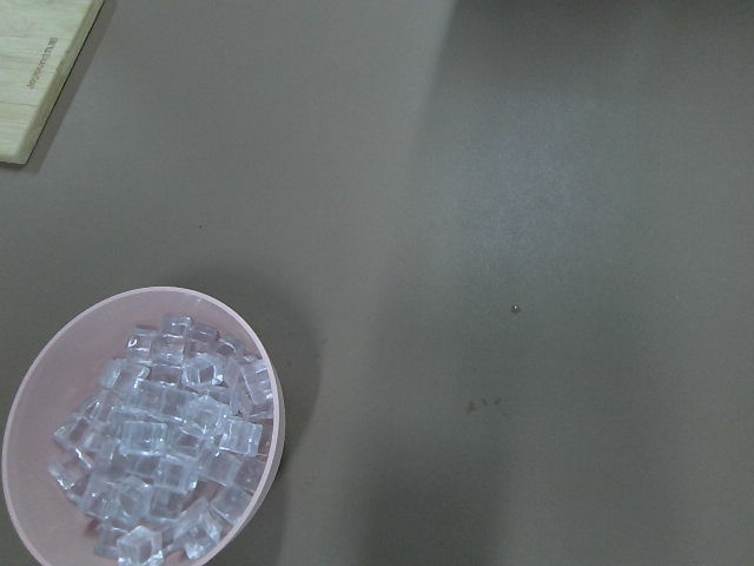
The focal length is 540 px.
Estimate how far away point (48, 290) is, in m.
0.529
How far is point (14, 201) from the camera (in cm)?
57.3
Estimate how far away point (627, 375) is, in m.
0.419
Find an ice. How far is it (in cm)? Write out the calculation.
Location: (139, 547)
Edge pixels: (117, 545), (161, 545)
Span in the image = 161 - 117 = 44 px
Physical span ≈ 3.0 cm
Depth = focal length · physical span / span in the image = 540 · 3.0 / 44 = 36.8 cm
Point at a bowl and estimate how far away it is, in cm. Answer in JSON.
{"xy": [53, 530], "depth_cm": 37.2}
